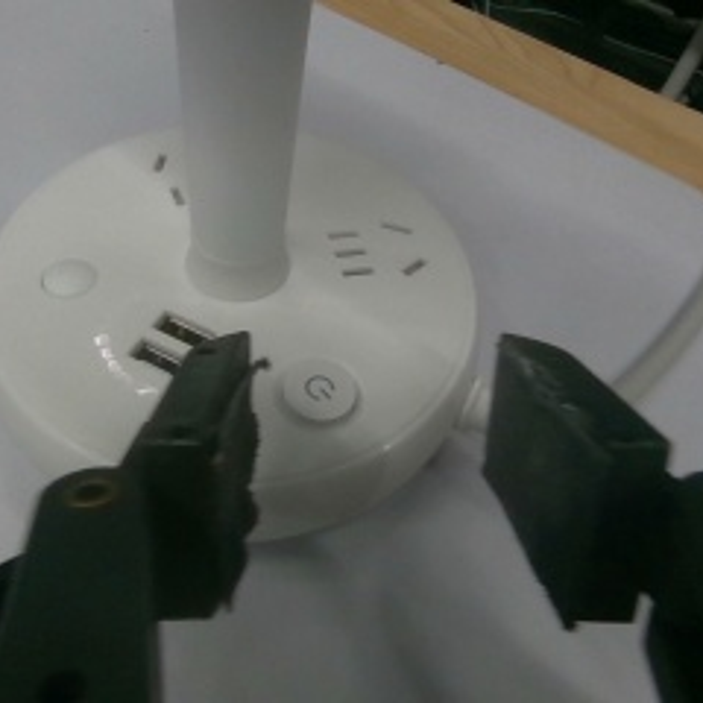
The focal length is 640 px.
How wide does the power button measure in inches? About 0.6 in.
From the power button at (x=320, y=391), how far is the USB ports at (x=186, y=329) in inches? About 1.3 in.
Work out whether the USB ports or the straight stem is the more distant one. The USB ports.
